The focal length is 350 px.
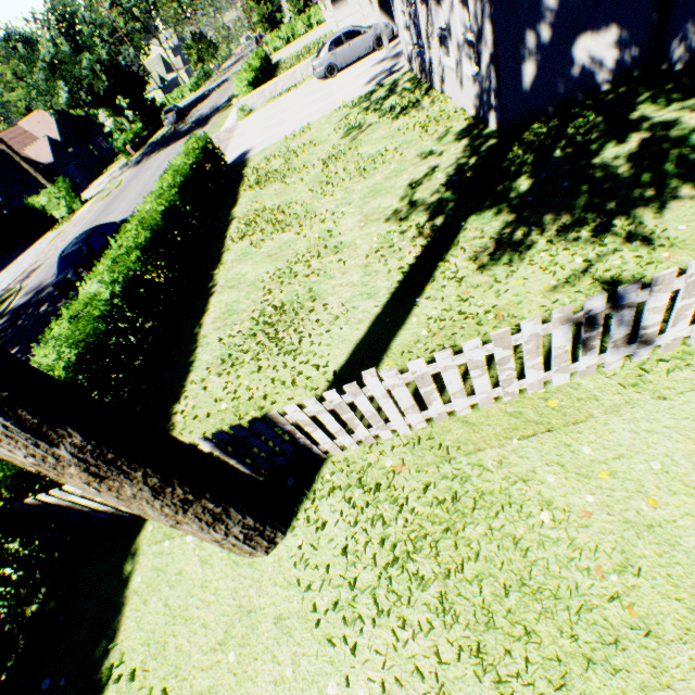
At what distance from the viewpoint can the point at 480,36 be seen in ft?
24.1

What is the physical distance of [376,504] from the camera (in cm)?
400

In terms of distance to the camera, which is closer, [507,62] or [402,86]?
[507,62]

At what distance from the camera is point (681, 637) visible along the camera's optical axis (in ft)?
8.26

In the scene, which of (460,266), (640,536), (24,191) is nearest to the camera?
(640,536)

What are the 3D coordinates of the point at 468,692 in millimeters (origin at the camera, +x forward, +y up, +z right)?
(2781, -2760, 969)

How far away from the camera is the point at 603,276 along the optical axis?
15.3 ft

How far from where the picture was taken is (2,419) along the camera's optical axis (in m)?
2.15

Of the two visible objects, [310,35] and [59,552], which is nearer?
[59,552]

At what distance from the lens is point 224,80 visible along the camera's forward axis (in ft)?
178

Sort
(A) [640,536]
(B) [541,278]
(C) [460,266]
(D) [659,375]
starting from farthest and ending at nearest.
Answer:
1. (C) [460,266]
2. (B) [541,278]
3. (D) [659,375]
4. (A) [640,536]

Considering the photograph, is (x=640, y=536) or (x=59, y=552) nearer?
(x=640, y=536)

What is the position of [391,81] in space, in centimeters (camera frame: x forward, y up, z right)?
(1484, 1134, 188)

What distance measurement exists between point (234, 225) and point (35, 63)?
4837 cm

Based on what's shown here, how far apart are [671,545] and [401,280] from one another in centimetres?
480

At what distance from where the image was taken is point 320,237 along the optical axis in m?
8.66

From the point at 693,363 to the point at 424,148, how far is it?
8204mm

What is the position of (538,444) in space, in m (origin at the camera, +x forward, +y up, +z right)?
(3.70, -1.04, 2.03)

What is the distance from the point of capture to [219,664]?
3641 millimetres

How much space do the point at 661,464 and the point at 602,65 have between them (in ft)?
27.5

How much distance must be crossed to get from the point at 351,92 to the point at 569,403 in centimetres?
1803

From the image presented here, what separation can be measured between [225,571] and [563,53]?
10812 mm

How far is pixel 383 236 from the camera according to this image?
750 cm
